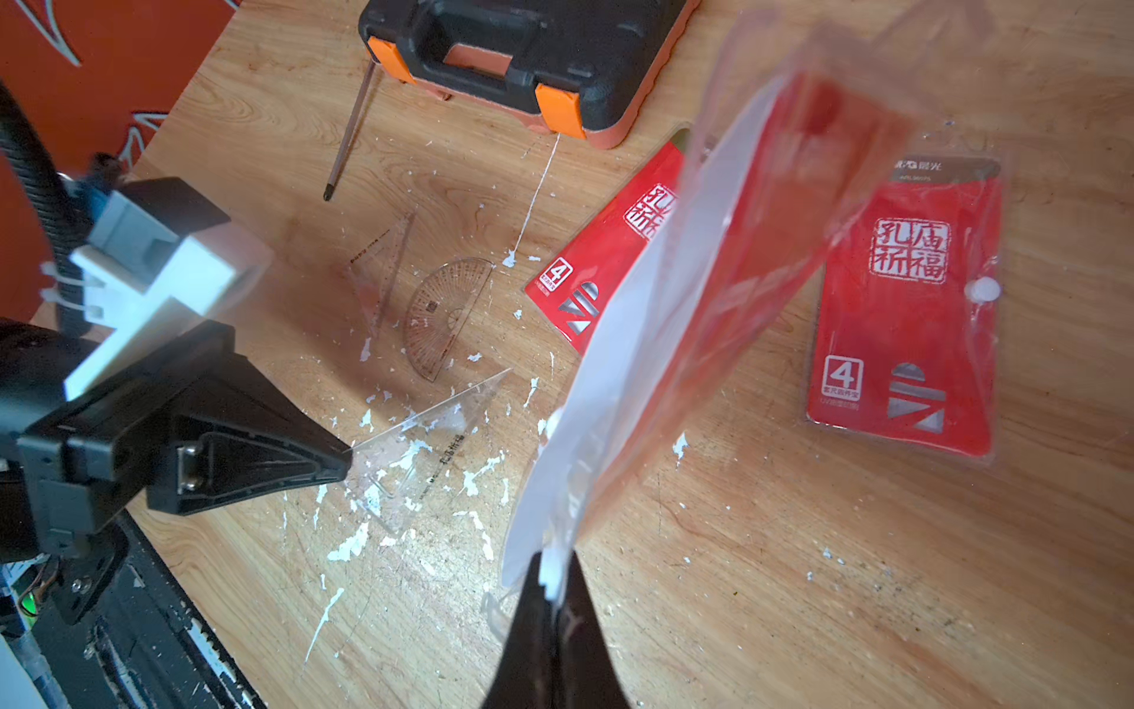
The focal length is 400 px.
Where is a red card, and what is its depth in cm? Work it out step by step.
Pixel: (903, 367)
Edges: (899, 439), (912, 155)
Size in the image = √((912 - 899)² + (439 - 155)²) = 284 px
True size ≈ 16.5 cm
Depth = focal length · true size / size in the image = 400 · 16.5 / 284 = 23.2 cm
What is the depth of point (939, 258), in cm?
22.7
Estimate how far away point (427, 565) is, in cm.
27.0
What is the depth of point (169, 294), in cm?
16.0
